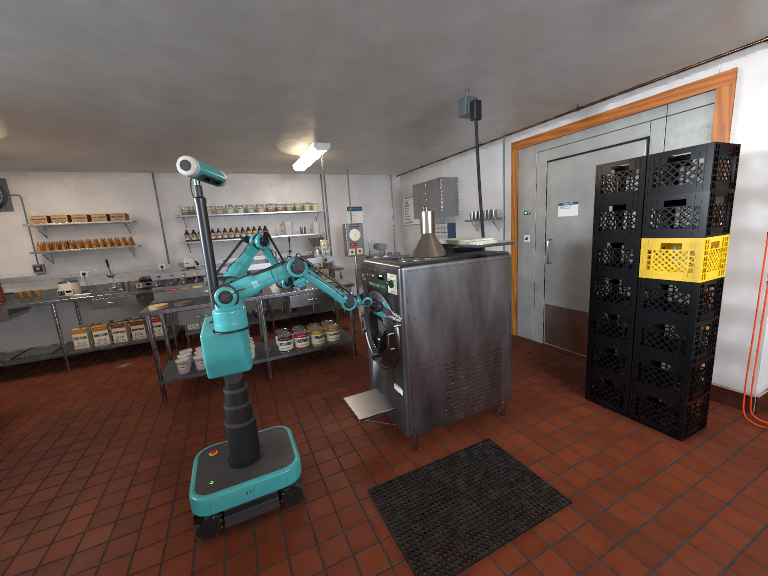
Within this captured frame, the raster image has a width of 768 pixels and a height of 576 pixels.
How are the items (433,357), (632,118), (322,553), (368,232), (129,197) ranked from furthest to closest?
(368,232) → (129,197) → (632,118) → (433,357) → (322,553)

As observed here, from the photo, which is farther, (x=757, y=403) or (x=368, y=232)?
(x=368, y=232)

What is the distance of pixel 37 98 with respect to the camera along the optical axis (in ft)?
7.181

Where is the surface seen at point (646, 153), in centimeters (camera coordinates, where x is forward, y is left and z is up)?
(270.9, -218.7, 112.0)

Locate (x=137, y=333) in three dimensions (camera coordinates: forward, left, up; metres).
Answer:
(4.341, 3.291, -0.607)

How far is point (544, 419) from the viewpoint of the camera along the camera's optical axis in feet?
7.968

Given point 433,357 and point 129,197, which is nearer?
point 433,357

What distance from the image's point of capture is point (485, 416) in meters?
2.513

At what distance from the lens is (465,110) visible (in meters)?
2.464

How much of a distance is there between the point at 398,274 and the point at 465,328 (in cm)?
62.8

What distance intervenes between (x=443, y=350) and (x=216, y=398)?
229.2 centimetres

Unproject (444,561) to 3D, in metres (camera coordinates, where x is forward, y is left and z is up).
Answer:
(1.451, -0.270, -1.220)

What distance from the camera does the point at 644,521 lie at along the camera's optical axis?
157.6 centimetres

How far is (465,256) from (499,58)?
1.269m

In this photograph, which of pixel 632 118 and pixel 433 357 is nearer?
pixel 433 357

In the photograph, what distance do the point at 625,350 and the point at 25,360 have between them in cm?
614.8

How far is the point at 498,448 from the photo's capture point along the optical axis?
2141 millimetres

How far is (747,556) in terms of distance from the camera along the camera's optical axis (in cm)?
138.9

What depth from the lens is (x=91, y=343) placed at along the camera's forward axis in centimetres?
416.9

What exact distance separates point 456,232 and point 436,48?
330.1 cm

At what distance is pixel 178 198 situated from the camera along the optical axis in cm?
485.8

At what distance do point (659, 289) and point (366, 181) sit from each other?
4858 millimetres

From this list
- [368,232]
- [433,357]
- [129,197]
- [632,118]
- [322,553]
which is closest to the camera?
[322,553]
